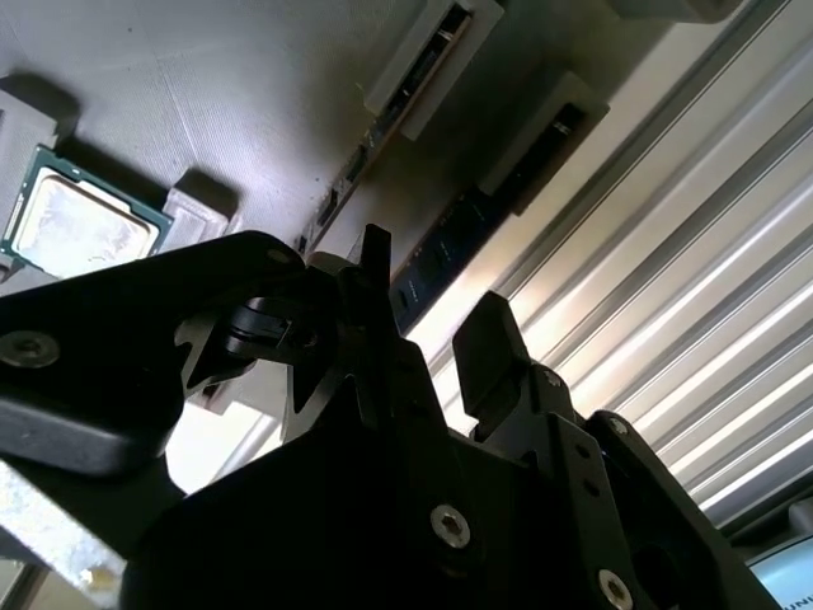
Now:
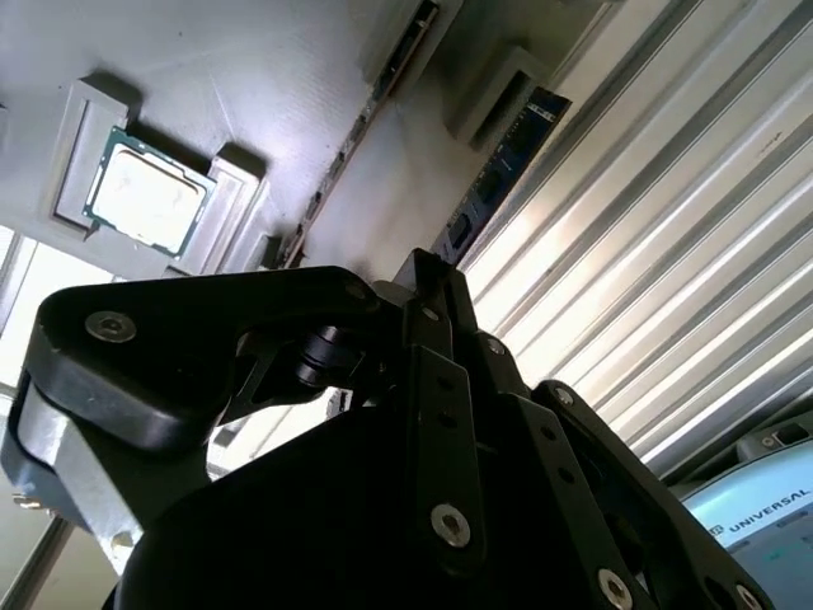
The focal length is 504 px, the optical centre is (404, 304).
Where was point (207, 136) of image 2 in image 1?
[165, 160]
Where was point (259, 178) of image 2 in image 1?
[228, 216]
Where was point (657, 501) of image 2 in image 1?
on the gripper
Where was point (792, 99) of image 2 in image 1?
out of view
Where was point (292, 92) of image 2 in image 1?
[275, 111]
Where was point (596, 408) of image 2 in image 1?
hidden
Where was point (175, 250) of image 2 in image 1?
hidden
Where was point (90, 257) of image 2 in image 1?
hidden
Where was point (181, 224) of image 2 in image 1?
hidden
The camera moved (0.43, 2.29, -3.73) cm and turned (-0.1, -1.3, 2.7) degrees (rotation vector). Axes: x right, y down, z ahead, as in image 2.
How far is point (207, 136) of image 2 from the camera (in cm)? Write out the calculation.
In image 1: (165, 160)
Lens distortion: small
Corrected for the turn = (165, 160) rotated by (0.1, 1.3, -2.7) degrees = (172, 172)
Shift in y = 172 − 136 = 36 px
Pixels from centre = 172 − 304 = -132 px
Depth = (focal length × move down − pixels from centre × move ahead) ÷ shift = (504 × 2.29 − (-132) × (-3.73)) ÷ 36 = (1154.16 − 492.36) ÷ 36 = 661.8 ÷ 36 = 18.4 cm
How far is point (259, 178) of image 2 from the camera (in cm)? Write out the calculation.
In image 1: (228, 216)
Lens distortion: small
Corrected for the turn = (228, 216) rotated by (0.1, 1.3, -2.7) degrees = (237, 224)
Shift in y = 224 − 178 = 46 px
Pixels from centre = 224 − 304 = -80 px
Depth = (focal length × move down − pixels from centre × move ahead) ÷ shift = (504 × 2.29 − (-80) × (-3.73)) ÷ 46 = (1154.16 − 298.4) ÷ 46 = 855.76 ÷ 46 = 18.6 cm
